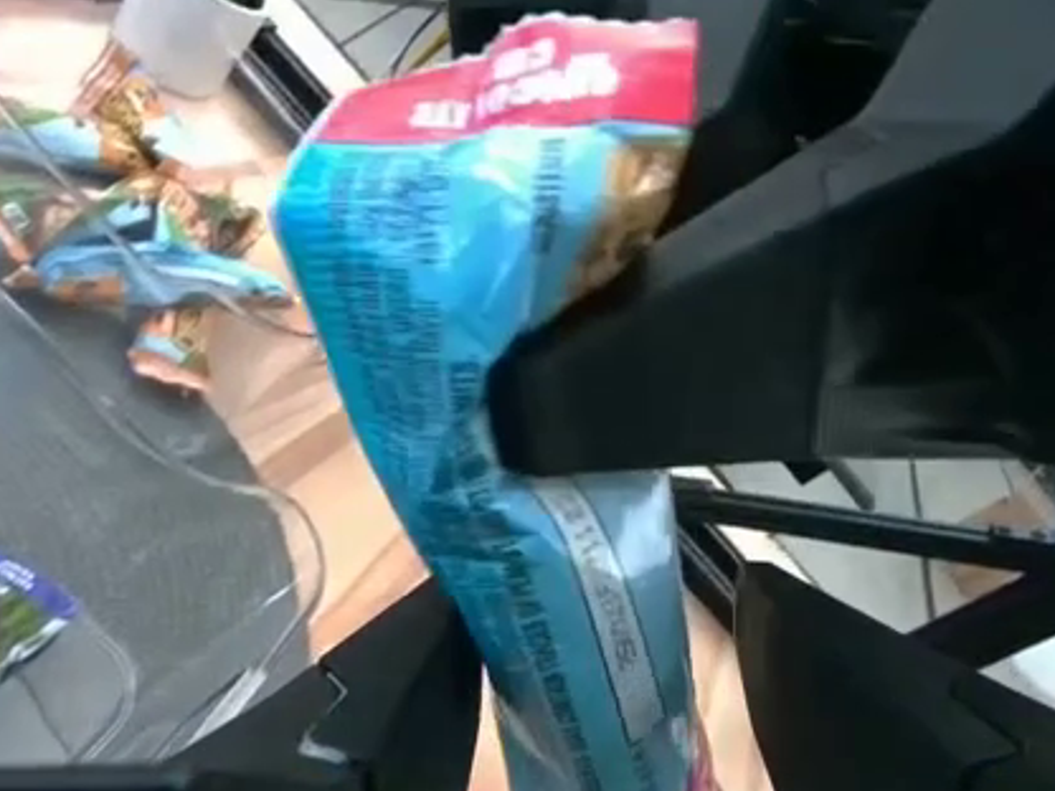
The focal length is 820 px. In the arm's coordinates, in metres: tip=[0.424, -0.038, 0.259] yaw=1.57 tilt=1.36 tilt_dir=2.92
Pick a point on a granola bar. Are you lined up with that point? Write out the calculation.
Granola bar: pixel (417, 292)
Spot straight below the gripper: (612, 594)
Error right in the image ≈ -0.051 m
Error up in the image ≈ -0.016 m (measured in the arm's xy plane; from this camera angle, the point appears above the landing spot)
Image right, in the arm's axes = (cos(yaw), sin(yaw)) = (cos(1.57), sin(1.57)) = (0.001, 1.000)
Image up, in the arm's axes = (-sin(yaw), cos(yaw)) = (-1.000, 0.001)
Move = error right × image right + error up × image up = -0.051 × (0.001, 1.000) + (-0.016) × (-1.000, 0.001) = (0.016, -0.051) m
Target = tip + move = (0.424, -0.038) + (0.016, -0.051) = (0.440, -0.089) m
Length of the move = √(0.016² + (-0.051)²) = 0.053 m
Lined up (within 0.02 m)? 0.053 ≥ 0.02, so no
